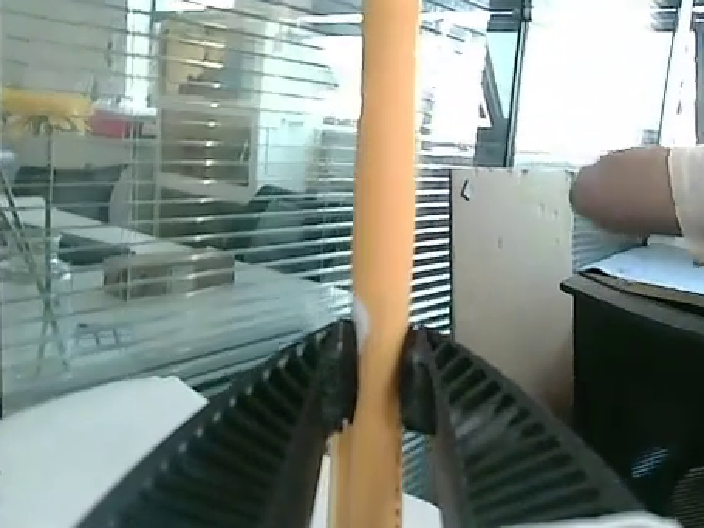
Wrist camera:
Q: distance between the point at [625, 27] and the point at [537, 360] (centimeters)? 78
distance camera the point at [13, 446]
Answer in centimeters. 63
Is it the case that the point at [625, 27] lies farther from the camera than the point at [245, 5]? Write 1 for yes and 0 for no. 1
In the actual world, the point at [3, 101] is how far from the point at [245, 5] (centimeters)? 29
